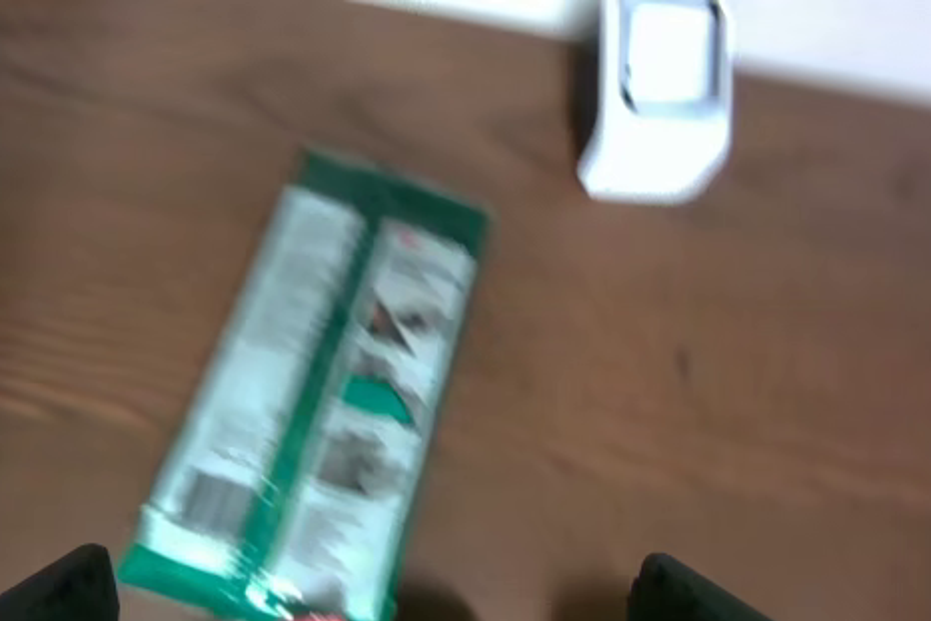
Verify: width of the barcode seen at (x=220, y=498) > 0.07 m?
No.

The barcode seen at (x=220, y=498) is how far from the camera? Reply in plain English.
The depth is 0.348 m.

